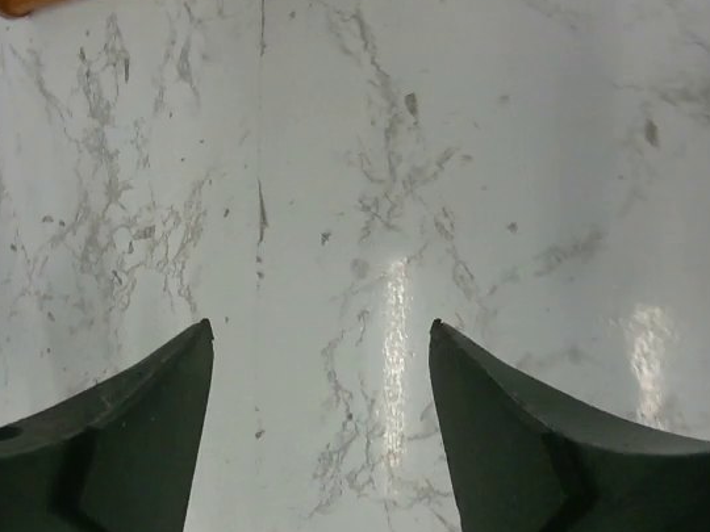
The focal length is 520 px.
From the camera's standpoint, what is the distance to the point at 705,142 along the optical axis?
0.837 feet

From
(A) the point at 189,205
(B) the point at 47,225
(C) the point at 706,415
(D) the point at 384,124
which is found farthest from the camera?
(B) the point at 47,225

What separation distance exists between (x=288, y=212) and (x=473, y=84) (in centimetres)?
14.4

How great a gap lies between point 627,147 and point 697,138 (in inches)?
1.16

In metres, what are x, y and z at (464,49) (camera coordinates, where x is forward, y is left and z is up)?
(0.299, -0.063, 0.125)

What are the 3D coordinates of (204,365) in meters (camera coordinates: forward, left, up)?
(0.141, 0.042, -0.028)

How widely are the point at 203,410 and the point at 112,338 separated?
343 mm

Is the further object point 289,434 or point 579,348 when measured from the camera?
point 289,434

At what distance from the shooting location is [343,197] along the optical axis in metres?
0.34

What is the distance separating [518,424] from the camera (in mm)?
83

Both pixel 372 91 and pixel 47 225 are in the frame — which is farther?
pixel 47 225

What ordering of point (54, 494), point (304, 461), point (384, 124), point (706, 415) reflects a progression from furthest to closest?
point (304, 461) → point (384, 124) → point (706, 415) → point (54, 494)

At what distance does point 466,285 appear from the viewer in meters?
0.31

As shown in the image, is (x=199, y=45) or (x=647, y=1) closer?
(x=647, y=1)

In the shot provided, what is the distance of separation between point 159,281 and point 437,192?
0.24m

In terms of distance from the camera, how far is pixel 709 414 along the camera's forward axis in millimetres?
261

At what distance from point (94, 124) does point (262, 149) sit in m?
0.18

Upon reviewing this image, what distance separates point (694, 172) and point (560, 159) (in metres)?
0.06

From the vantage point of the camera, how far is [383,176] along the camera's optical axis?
32.4cm

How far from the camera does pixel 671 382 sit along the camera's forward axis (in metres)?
0.27

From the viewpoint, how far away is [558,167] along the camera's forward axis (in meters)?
0.28

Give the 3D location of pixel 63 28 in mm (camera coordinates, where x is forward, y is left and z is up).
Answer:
(441, 260, 213)

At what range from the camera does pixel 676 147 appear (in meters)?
0.26
